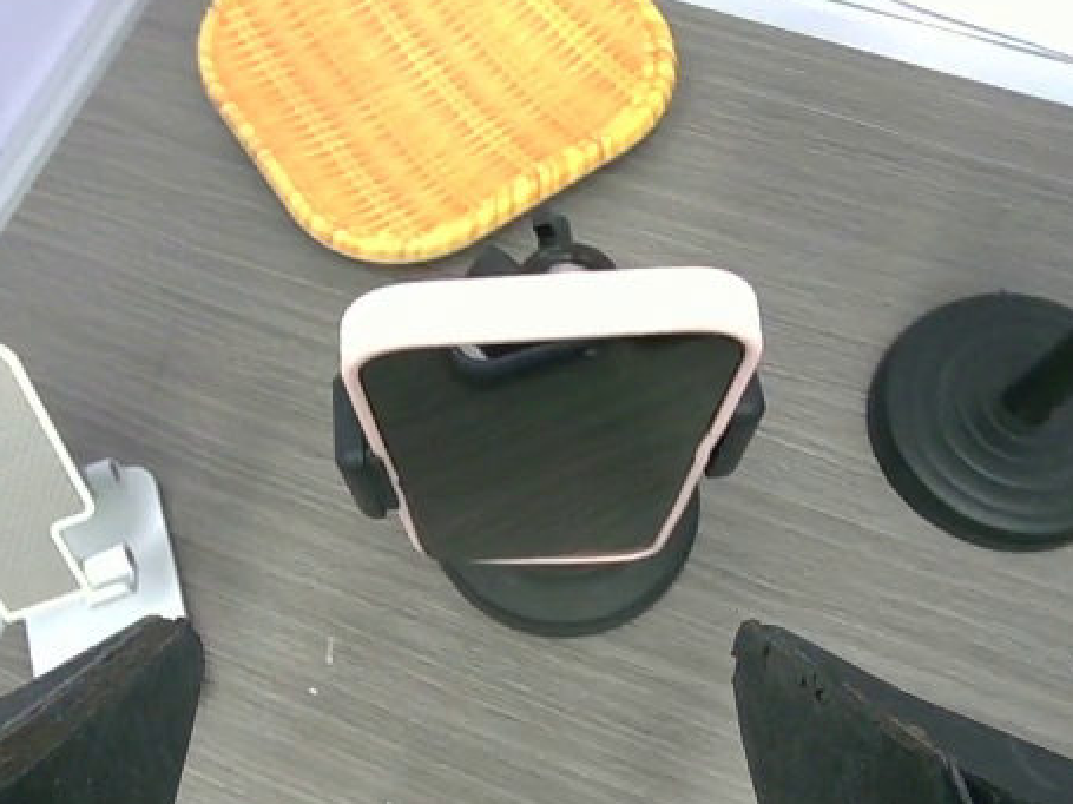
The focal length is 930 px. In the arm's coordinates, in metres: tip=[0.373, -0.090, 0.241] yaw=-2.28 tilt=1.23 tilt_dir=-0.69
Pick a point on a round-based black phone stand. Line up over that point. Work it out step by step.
Round-based black phone stand: pixel (567, 585)
Where the gripper would land: (501, 782)
Gap right in the picture ≈ 0.027 m
Gap up in the picture ≈ 0.073 m
Picture right, in the arm's axes = (cos(yaw), sin(yaw)) = (cos(-2.28), sin(-2.28)) = (-0.651, -0.759)
Picture up, in the arm's axes = (-sin(yaw), cos(yaw)) = (0.759, -0.651)
Move = gap right * picture right + gap up * picture up = 0.027 * (-0.651, -0.759) + 0.073 * (0.759, -0.651) = (0.038, -0.068) m
Goal = tip + move = (0.373, -0.090) + (0.038, -0.068) = (0.411, -0.158) m
Distance to move = sqrt(0.038^2 + (-0.068)^2) = 0.078 m
Lined up before moving (within 0.02 m)? 0.078 >= 0.02, so no
